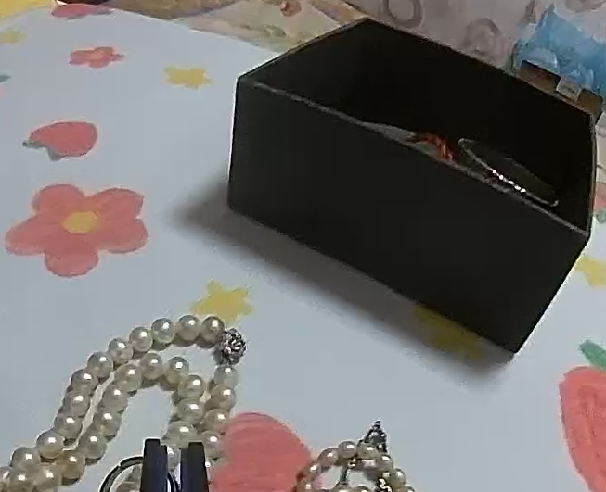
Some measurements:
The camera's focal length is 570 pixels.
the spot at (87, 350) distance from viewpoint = 0.16 m
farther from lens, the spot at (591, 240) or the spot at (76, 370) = The spot at (591, 240)
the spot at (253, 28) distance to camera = 1.16 m
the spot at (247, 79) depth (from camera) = 0.20 m
